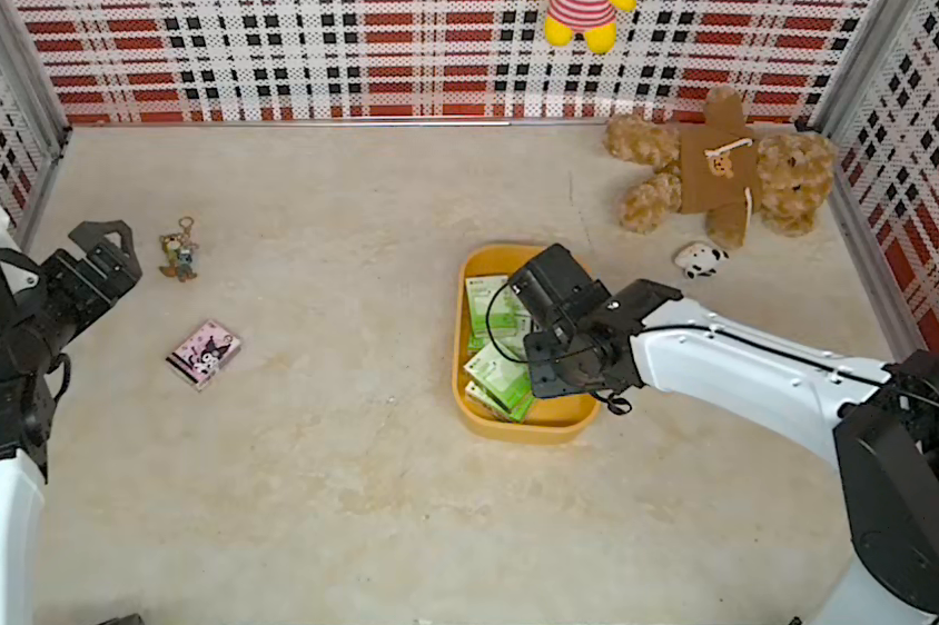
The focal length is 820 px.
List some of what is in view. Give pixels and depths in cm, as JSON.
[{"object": "pink tissue pack", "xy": [209, 348], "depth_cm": 97.1}, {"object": "small keychain charm", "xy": [180, 260], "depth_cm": 107.0}]
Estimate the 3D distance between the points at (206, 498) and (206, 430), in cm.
7.8
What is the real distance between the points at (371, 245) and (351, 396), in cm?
22.0
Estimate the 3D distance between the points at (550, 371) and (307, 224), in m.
0.436
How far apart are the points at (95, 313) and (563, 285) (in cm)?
40.4
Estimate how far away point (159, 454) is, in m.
0.923
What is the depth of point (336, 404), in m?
0.955
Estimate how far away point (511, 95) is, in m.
1.276
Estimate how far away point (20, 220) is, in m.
1.187
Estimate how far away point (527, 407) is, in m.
0.919
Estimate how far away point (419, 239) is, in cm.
111.0
